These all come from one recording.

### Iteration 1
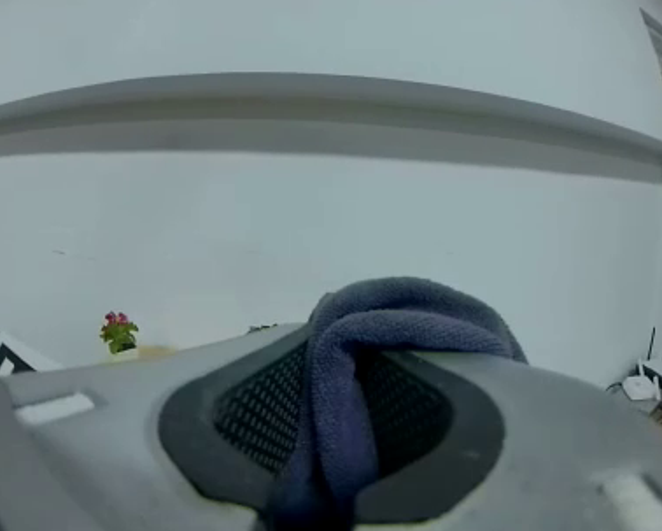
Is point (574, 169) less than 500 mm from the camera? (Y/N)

N.

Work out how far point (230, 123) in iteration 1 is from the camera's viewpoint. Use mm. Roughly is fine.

About 648 mm.

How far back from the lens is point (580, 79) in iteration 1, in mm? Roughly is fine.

About 481 mm.


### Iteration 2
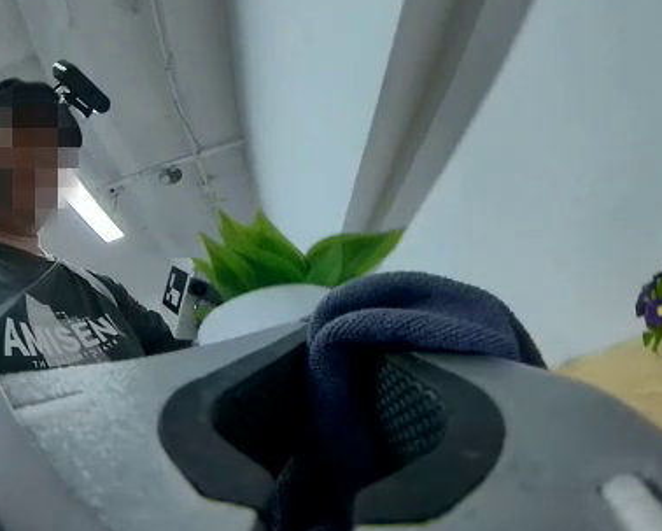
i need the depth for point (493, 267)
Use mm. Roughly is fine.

About 662 mm.

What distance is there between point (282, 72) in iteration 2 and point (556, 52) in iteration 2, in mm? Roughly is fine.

About 965 mm.


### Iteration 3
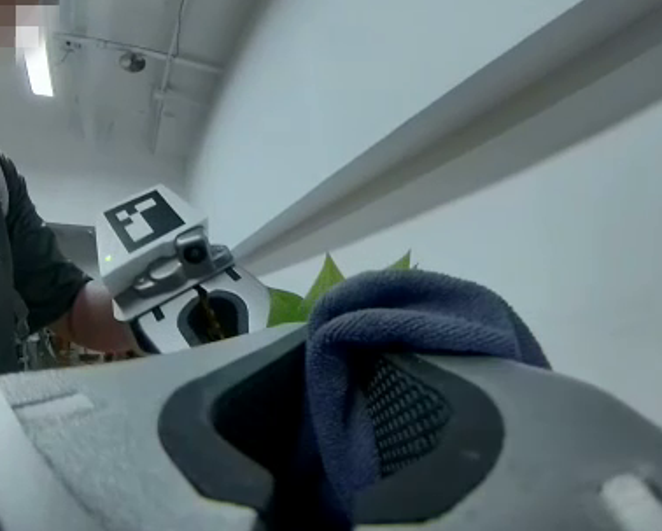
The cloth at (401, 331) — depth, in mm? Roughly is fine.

About 84 mm.

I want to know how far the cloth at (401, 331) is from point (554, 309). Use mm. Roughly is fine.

About 540 mm.

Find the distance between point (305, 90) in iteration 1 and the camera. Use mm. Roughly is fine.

About 566 mm.

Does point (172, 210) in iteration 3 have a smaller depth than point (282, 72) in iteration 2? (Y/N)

Y.

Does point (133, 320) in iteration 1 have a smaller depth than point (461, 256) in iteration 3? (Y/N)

N.

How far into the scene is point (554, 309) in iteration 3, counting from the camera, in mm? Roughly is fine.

About 431 mm.

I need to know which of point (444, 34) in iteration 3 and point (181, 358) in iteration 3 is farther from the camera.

Point (444, 34) in iteration 3.

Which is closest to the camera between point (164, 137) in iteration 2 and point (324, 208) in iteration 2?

Point (324, 208) in iteration 2.

